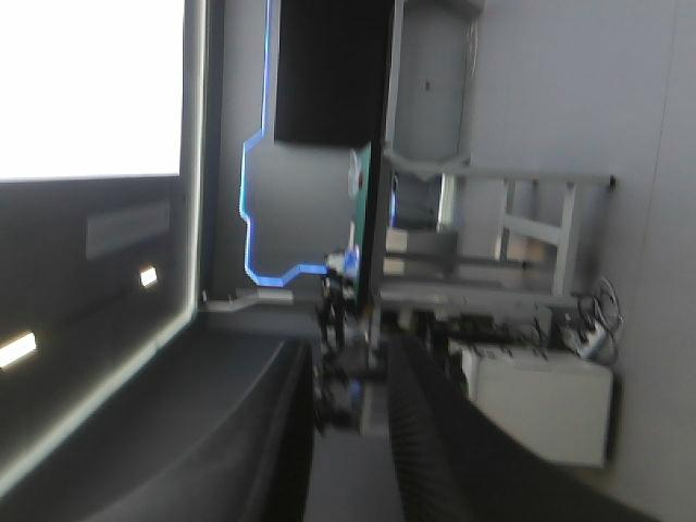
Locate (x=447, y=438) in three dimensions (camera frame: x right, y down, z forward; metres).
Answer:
(0.015, 0.029, 0.077)

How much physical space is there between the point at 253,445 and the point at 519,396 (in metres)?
1.344

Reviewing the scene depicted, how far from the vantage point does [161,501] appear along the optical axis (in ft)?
0.207

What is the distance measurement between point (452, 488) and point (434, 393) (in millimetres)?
27

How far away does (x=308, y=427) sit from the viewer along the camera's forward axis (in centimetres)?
10.7

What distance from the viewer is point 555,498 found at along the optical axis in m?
0.061

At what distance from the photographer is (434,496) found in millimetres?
69

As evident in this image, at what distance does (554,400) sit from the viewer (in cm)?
128.9

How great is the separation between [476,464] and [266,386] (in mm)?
39

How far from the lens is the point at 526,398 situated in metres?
1.295

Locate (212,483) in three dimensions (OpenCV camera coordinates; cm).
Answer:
(-1.6, 3.1, 6.7)

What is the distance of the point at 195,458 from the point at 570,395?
4.516 feet

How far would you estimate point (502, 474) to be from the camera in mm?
67

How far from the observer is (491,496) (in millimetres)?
62

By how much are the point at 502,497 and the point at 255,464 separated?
0.031 metres

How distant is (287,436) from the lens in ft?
0.278

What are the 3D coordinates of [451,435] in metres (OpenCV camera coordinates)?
(0.015, 0.029, 0.077)
